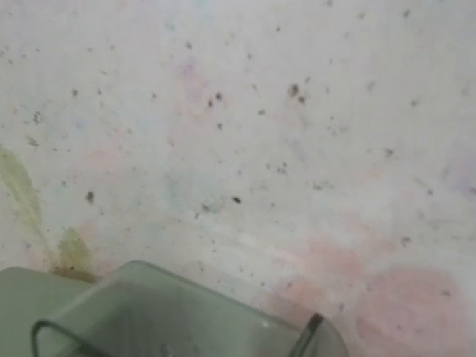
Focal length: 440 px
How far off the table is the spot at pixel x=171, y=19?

0 mm.

